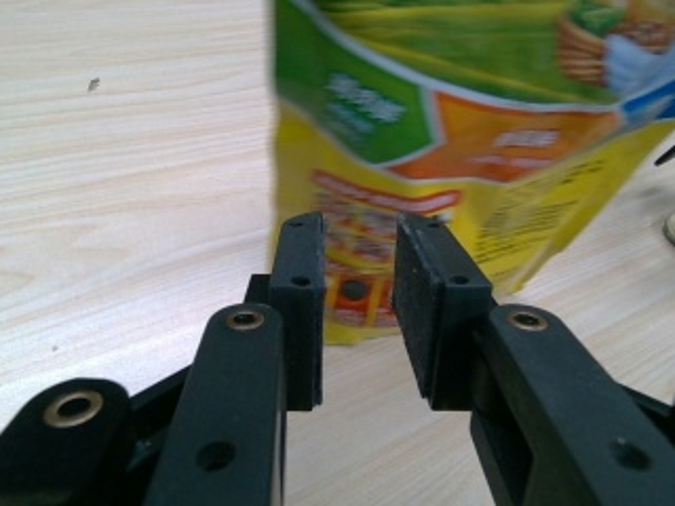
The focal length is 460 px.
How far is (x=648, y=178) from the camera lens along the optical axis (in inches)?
13.36

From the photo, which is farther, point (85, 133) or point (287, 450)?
point (85, 133)

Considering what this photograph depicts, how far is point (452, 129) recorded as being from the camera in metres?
0.128

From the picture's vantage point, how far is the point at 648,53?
12.8 centimetres

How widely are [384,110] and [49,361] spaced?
6.47 inches

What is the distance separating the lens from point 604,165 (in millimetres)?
162

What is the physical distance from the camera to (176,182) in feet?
0.831

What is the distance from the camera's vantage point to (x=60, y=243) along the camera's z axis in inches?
8.50

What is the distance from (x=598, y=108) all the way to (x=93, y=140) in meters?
0.254

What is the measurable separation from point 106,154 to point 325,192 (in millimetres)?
175

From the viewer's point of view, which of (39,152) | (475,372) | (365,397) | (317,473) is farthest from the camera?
(39,152)

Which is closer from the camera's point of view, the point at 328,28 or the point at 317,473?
the point at 328,28

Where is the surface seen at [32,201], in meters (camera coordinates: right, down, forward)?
(-0.155, -0.026, 0.228)

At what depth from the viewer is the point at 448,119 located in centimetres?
12.5

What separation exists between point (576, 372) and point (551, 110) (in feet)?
0.307

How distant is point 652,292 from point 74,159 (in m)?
0.337

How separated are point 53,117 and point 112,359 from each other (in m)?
0.168

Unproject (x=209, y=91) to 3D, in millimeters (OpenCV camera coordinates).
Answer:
(-87, -110, 310)

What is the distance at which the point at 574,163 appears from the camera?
0.155 m

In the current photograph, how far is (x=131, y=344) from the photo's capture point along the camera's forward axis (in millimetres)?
192

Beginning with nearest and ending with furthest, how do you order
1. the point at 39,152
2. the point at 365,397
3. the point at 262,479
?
the point at 262,479 → the point at 365,397 → the point at 39,152

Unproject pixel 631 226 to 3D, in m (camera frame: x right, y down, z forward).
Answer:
(0.192, -0.017, 0.300)

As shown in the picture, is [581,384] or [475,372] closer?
[581,384]
